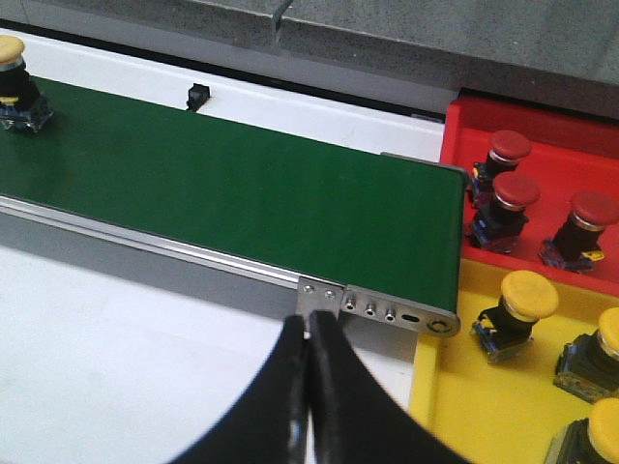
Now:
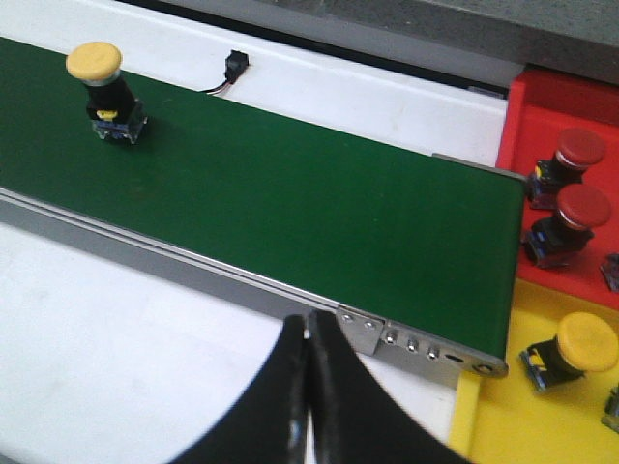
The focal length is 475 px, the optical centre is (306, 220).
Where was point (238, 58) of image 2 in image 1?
[200, 90]
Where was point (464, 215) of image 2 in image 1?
[412, 198]
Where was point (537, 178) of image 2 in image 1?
[475, 178]
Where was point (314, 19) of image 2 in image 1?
[270, 57]
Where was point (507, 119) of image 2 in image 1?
[446, 135]
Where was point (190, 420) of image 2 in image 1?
[150, 406]
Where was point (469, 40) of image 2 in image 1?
[407, 68]
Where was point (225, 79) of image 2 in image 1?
[187, 107]
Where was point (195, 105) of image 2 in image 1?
[160, 114]
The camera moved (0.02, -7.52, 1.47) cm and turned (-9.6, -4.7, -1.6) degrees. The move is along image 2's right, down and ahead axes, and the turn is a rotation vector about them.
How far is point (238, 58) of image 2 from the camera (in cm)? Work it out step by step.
Same point in image 1: (200, 90)
Lens distortion: small
Without the rotation = (200, 90) rotated by (9.6, 4.7, 1.6) degrees = (240, 0)
Disparity in y = 0 − 58 = -58 px
Pixels from centre = 0 − 220 = -220 px
Depth = (focal length × move down − pixels from centre × move ahead) / disparity = (475 × (-7.52) − (-220) × 1.47) / (-58) = (-3572 − (-323.4)) / (-58) = -3248.6 / (-58) = 56.0 cm
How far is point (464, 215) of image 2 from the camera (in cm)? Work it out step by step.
Same point in image 1: (412, 198)
Lens distortion: small
Without the rotation = (412, 198) rotated by (9.6, 4.7, 1.6) degrees = (458, 119)
Disparity in y = 119 − 215 = -96 px
Pixels from centre = 119 − 220 = -101 px
Depth = (focal length × move down − pixels from centre × move ahead) / disparity = (475 × (-7.52) − (-101) × 1.47) / (-96) = (-3572 − (-148.47)) / (-96) = -3423.53 / (-96) = 35.7 cm
